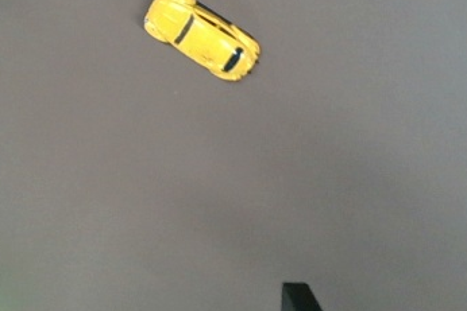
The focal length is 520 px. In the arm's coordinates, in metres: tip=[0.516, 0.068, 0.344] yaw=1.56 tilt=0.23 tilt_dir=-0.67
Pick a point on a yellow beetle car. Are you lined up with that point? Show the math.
Yellow beetle car: at (182, 23)
Where the gripper would land: (200, 67)
Error right in the image ≈ -0.015 m
Error up in the image ≈ 0.039 m
Image right, in the arm's axes = (cos(yaw), sin(yaw)) = (cos(1.56), sin(1.56)) = (0.011, 1.000)
Image up, in the arm's axes = (-sin(yaw), cos(yaw)) = (-1.000, 0.011)
Move = error right × image right + error up × image up = -0.015 × (0.011, 1.000) + 0.039 × (-1.000, 0.011) = (-0.039, -0.015) m
Target = tip + move = (0.516, 0.068) + (-0.039, -0.015) = (0.477, 0.053) m
Length of the move = √((-0.039)² + (-0.015)²) = 0.042 m
Lined up (within 0.02 m)? 0.042 ≥ 0.02, so no
